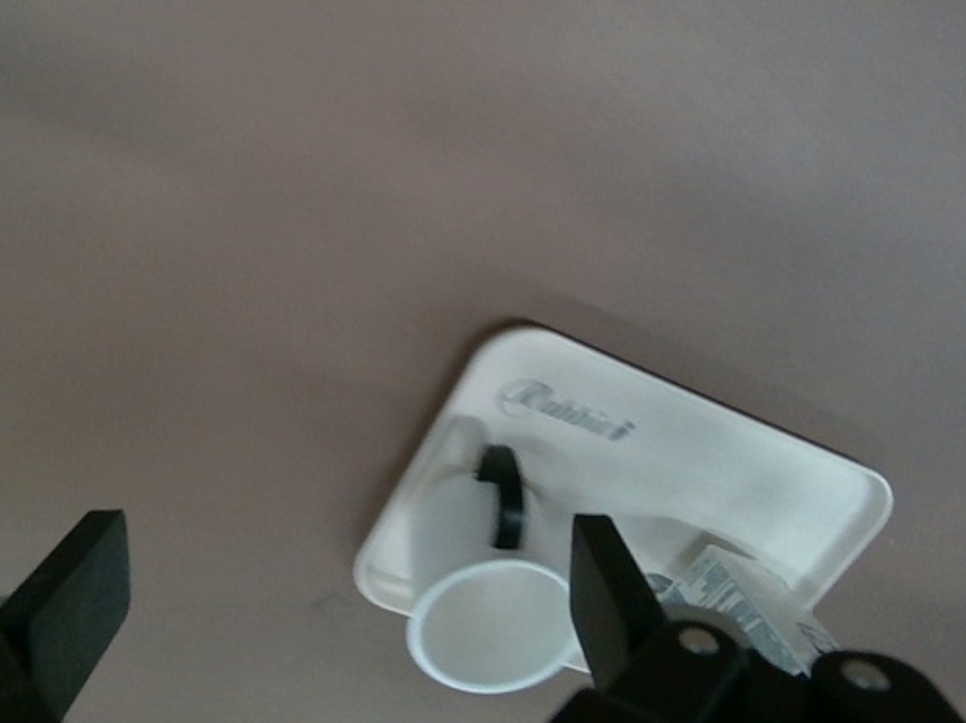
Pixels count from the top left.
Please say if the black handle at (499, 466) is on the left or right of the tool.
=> right
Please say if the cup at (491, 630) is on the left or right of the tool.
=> right
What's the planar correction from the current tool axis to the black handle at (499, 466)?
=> right: 0.067 meters / down: 0.068 meters
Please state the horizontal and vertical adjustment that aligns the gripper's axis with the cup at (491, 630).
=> right: 0.066 meters / down: 0.172 meters
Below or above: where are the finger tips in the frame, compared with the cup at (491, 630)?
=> above
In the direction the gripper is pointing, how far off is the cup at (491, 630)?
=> roughly 0.259 meters
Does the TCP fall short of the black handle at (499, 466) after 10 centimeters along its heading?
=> yes
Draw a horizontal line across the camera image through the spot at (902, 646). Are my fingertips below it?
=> no
